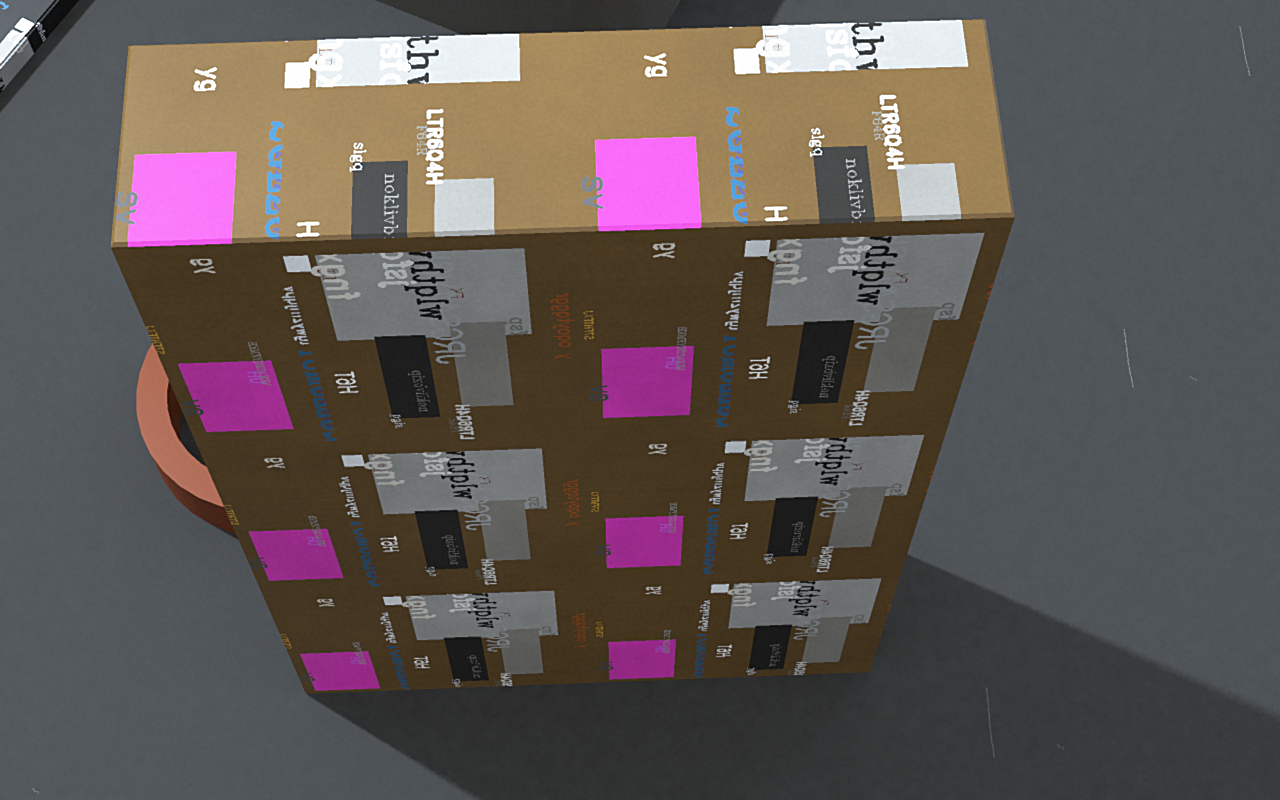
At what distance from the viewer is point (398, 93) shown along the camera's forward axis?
456 millimetres

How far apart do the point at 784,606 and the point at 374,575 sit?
5.22 inches

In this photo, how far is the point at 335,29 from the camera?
0.834m

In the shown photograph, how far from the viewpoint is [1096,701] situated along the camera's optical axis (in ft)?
2.311

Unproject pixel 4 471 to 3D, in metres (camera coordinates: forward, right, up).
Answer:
(0.742, -0.233, -0.026)

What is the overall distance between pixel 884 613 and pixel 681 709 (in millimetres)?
88

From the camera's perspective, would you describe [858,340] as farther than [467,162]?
Yes

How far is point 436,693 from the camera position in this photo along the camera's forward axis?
704 millimetres

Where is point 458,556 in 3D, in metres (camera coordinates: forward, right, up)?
(0.600, -0.054, -0.046)

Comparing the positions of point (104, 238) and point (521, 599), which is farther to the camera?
point (104, 238)

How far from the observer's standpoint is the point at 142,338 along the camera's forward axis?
2.519ft

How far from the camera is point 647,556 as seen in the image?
606mm

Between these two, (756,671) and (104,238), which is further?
(104,238)

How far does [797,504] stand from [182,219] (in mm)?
210

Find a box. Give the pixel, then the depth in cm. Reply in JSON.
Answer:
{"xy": [568, 333], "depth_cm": 48.1}

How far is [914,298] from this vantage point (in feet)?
1.551

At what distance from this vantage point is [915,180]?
0.446 m

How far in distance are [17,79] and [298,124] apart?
416 mm
